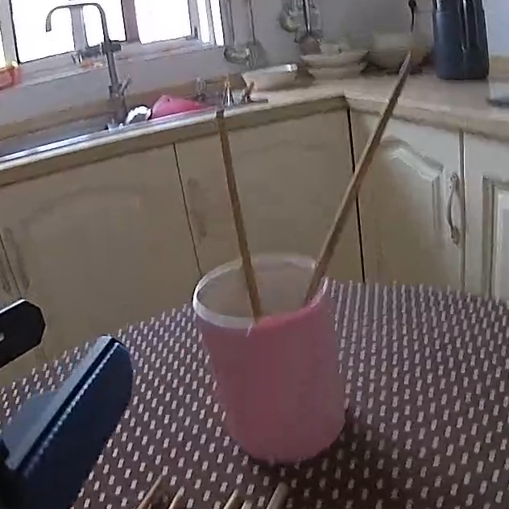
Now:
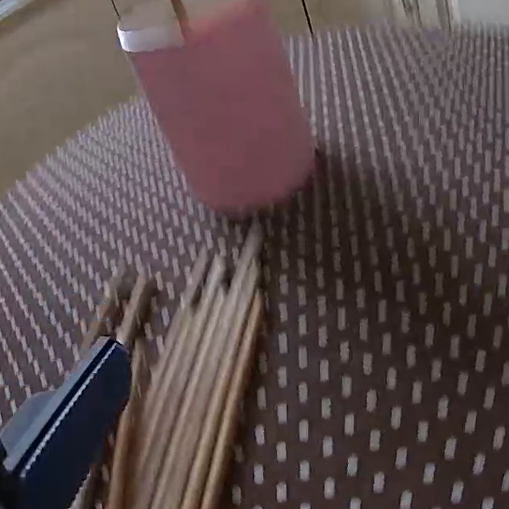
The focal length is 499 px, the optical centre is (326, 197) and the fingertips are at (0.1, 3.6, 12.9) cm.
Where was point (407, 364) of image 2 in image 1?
out of view
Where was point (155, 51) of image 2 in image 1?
[226, 328]
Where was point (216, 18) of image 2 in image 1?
[283, 318]
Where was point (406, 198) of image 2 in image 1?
[415, 476]
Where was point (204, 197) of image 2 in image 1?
[241, 443]
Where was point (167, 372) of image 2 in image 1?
out of view
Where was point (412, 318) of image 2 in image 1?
out of view
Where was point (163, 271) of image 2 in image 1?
[195, 497]
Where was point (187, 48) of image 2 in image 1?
[253, 338]
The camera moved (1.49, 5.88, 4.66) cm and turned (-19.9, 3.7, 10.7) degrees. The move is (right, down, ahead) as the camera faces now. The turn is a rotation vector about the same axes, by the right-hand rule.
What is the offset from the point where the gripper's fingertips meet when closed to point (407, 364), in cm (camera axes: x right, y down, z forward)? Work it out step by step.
Same point in image 1: out of view, so can't triangulate
Depth by eye ≈ 18.4 cm
Right of the camera ≈ 3.1 cm
Down from the camera ≈ 6.5 cm
From the fingertips = (right, down, depth) − fingertips = (3.1, 6.5, 18.4) − (0.1, 3.6, 12.9) = (3.0, 2.9, 5.5) cm
Between the fingers? no
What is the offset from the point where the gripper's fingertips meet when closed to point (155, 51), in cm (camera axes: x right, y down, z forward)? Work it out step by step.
Same point in image 1: (226, 328)
Lens distortion: too large to triangulate
Depth by eye ≈ 21.5 cm
Right of the camera ≈ -7.9 cm
Down from the camera ≈ -6.8 cm
From the fingertips = (right, down, depth) − fingertips = (-7.9, -6.8, 21.5) − (0.1, 3.6, 12.9) = (-8.0, -10.4, 8.6) cm
Between the fingers? no
